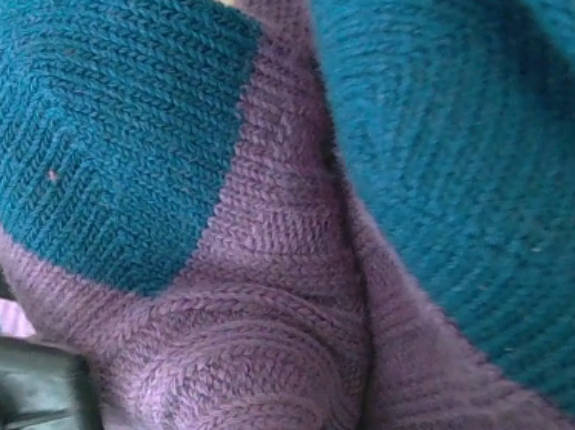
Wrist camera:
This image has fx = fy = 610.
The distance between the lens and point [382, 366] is 4 inches.
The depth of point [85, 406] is 3 inches.
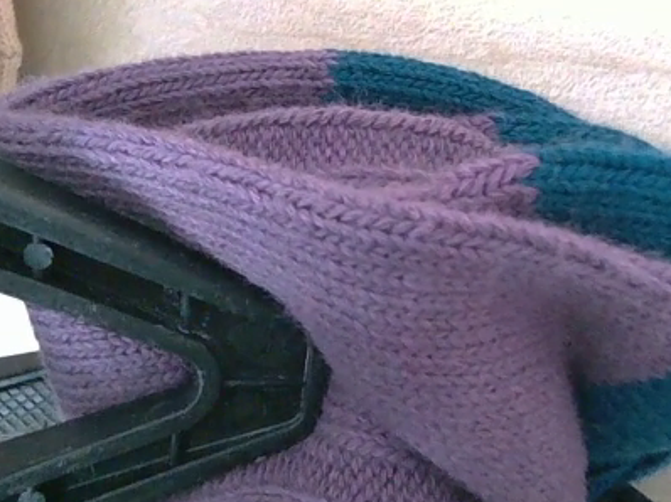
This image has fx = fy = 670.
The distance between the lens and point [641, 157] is 2 inches.
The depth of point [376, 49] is 4 inches.
